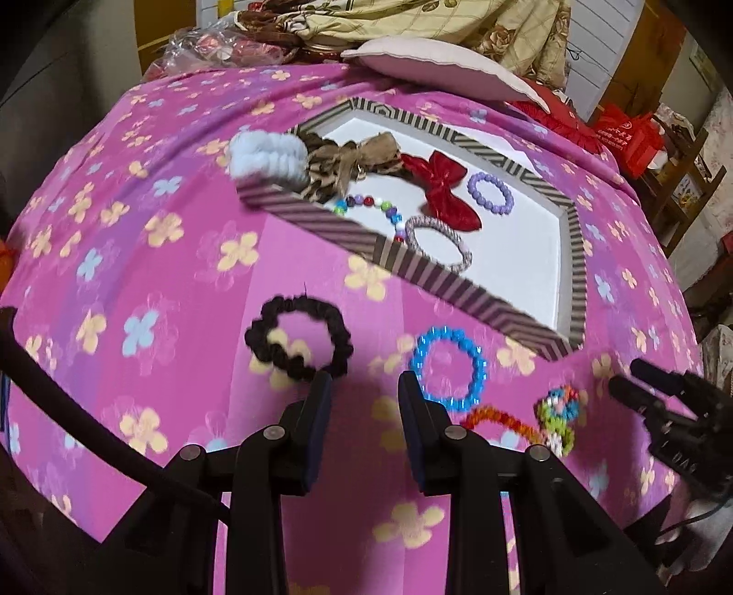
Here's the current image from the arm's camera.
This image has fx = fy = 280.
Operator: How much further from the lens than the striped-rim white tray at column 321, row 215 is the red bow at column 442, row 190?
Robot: 4.7 cm
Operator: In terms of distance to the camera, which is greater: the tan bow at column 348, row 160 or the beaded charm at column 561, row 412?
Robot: The tan bow
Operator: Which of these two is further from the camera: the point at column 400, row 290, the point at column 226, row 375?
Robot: The point at column 400, row 290
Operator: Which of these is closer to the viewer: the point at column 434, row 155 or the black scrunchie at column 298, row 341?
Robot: The black scrunchie at column 298, row 341
